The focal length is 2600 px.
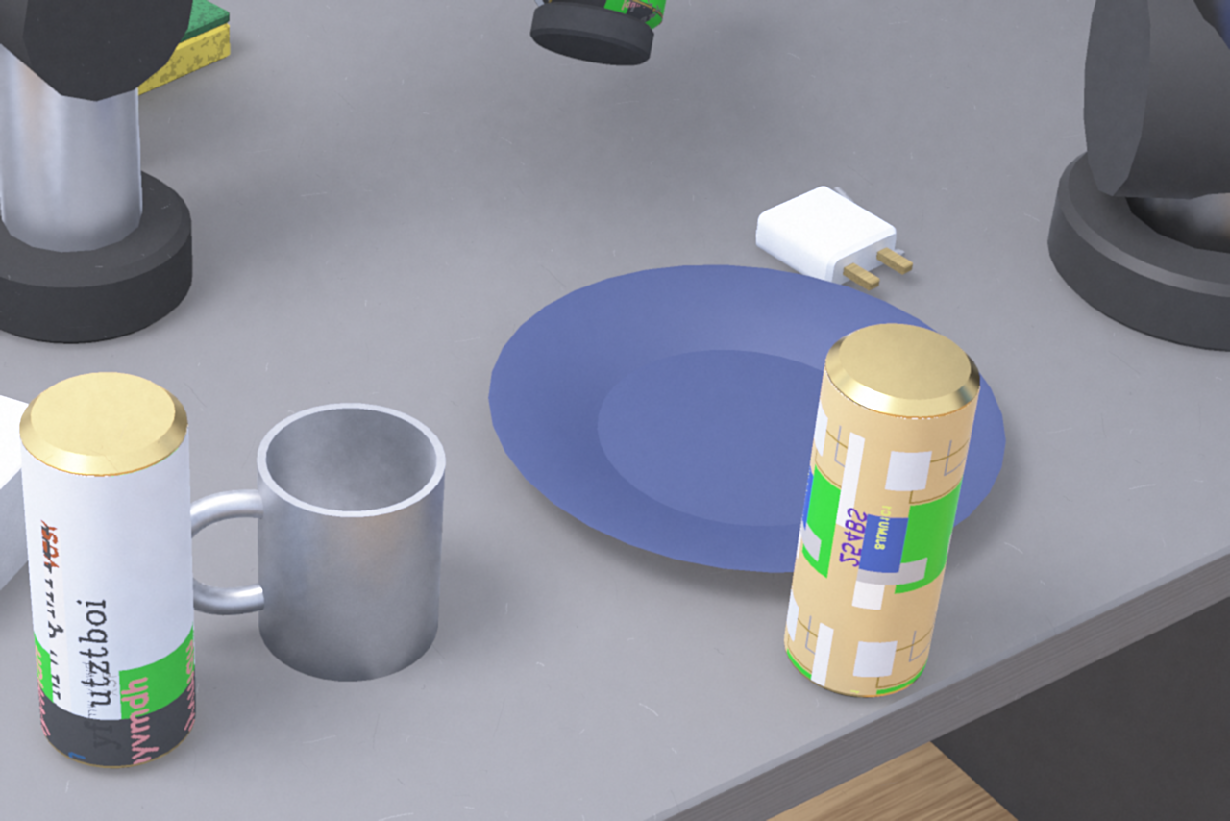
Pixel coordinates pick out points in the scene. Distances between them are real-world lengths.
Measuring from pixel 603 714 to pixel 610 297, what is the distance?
0.24m

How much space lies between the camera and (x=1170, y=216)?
114.6 cm

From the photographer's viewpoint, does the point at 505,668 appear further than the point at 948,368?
Yes

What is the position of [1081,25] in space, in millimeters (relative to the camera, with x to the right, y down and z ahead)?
(250, -206, 1390)

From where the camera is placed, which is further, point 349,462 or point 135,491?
point 349,462

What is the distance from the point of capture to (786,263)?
1.17 m

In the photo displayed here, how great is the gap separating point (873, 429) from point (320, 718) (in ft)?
0.72

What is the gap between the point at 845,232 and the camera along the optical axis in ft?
3.82

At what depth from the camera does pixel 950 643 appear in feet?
3.19

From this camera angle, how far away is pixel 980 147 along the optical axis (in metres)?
1.27

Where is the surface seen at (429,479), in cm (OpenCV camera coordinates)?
(-6.7, 2.5, 93.4)

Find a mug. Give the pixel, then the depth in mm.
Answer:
(338, 562), 898 mm

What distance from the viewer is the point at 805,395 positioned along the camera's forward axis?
1.09 m

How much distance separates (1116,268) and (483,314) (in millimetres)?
278

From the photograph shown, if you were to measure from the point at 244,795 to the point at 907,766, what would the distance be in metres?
1.21

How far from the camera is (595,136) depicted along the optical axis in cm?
125.6

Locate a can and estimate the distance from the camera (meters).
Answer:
(879, 508), 0.887 meters

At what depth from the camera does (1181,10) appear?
1.09 meters

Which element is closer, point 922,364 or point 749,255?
point 922,364
